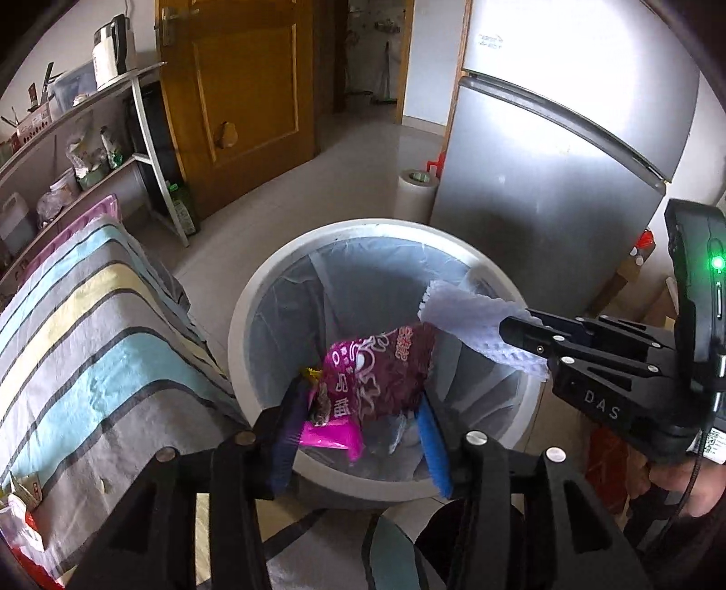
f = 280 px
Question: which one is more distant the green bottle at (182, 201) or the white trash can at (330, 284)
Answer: green bottle

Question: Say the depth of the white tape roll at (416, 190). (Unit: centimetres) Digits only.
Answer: 76.8

